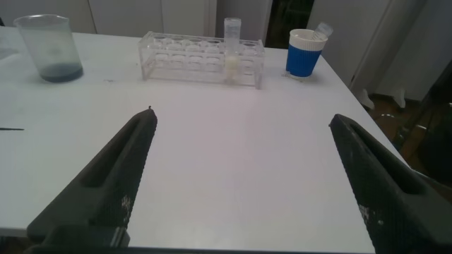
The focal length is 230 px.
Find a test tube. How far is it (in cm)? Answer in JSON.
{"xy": [232, 53], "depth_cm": 43.7}
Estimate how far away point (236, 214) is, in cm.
24.5
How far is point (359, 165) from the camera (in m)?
0.091
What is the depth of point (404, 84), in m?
1.729
